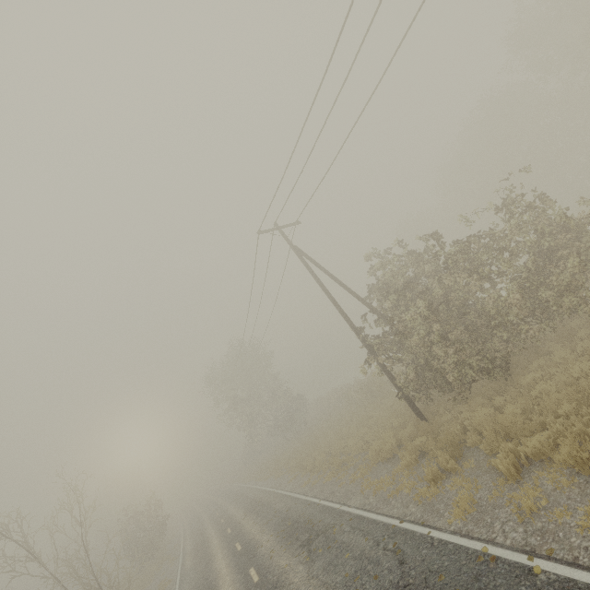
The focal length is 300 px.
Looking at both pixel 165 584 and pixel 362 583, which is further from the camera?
pixel 165 584

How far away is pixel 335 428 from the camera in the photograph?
2569 centimetres

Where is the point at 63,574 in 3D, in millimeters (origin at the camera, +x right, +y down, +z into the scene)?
(-12575, 15175, 16000)

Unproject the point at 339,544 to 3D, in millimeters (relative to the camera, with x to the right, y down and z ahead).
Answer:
(1368, 7628, 9023)

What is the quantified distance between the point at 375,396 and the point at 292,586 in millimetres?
16419

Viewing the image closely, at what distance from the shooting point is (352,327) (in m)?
14.2

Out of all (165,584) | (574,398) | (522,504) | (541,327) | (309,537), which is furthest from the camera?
(165,584)

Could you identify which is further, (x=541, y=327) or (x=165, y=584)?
(x=165, y=584)

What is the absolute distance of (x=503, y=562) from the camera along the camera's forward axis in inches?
201

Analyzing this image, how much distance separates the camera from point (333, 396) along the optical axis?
34531 mm

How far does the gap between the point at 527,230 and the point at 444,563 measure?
36.2ft

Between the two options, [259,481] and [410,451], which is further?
[259,481]

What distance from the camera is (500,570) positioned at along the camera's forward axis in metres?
5.03

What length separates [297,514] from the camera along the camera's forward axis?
1362cm

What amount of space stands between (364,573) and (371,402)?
17274 millimetres

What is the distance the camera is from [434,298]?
43.4ft

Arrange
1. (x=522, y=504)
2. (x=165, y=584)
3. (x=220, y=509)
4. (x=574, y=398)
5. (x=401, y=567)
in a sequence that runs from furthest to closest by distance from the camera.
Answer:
(x=220, y=509) > (x=165, y=584) > (x=574, y=398) > (x=401, y=567) > (x=522, y=504)

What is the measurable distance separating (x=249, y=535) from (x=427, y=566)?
12994 millimetres
